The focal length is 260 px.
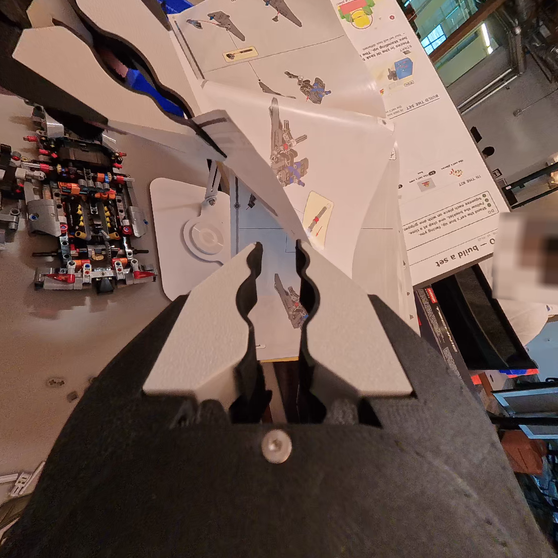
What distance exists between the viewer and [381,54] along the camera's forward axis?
1.058ft

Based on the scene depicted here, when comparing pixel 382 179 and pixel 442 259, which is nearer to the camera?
pixel 382 179

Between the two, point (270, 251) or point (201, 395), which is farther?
point (270, 251)

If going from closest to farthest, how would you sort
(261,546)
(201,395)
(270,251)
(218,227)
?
(261,546)
(201,395)
(270,251)
(218,227)

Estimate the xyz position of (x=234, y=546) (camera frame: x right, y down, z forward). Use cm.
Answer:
(-0.7, 4.0, 4.0)

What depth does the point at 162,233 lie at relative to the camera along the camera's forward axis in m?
0.404

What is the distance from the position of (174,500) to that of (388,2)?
52.3cm

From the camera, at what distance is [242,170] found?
166 mm

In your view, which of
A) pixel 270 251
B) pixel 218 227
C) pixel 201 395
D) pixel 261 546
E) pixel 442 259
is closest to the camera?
pixel 261 546

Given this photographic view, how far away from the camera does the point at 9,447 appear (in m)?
0.240

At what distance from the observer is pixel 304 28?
11.91 inches

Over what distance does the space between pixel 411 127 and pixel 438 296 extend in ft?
2.209

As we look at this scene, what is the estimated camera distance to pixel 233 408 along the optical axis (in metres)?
0.383

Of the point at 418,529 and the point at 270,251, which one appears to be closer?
the point at 418,529

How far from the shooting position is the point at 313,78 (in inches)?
11.23

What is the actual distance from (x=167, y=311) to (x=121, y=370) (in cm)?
2.3

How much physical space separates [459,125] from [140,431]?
43.0cm

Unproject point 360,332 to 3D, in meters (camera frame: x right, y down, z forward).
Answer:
(0.025, 0.016, 0.080)

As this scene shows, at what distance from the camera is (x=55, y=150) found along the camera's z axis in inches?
12.27

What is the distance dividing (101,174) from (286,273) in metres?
0.293

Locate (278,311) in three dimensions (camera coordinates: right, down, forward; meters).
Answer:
(0.000, 0.036, 0.291)

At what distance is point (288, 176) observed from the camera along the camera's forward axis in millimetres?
241

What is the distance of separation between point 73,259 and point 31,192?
0.091 m
